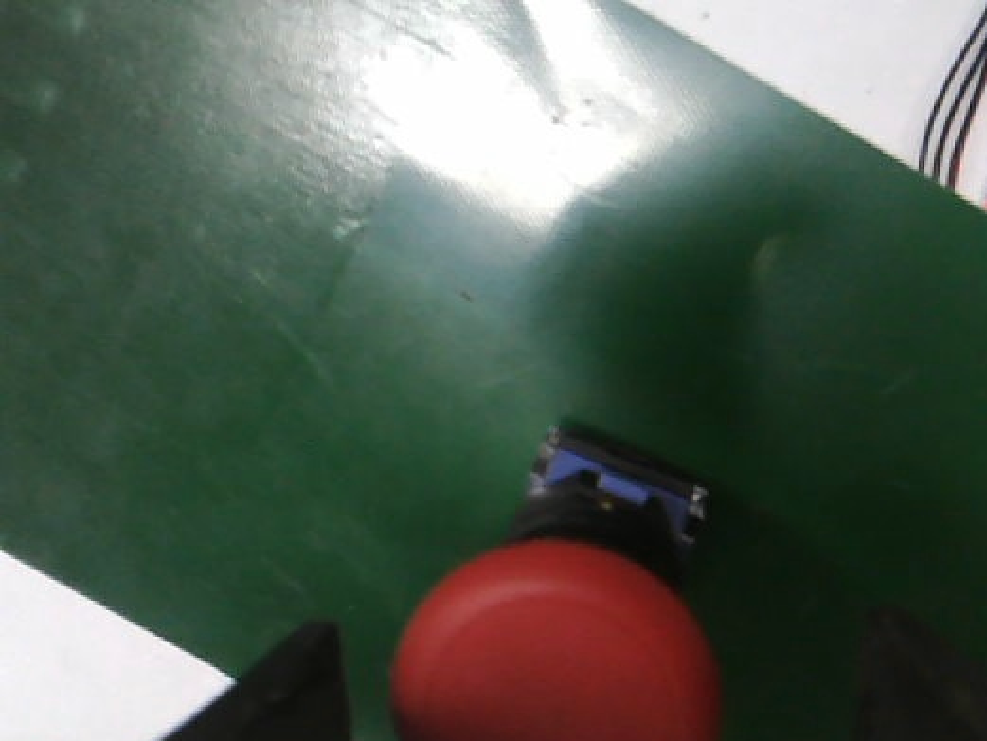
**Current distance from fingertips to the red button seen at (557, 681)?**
1.5 centimetres

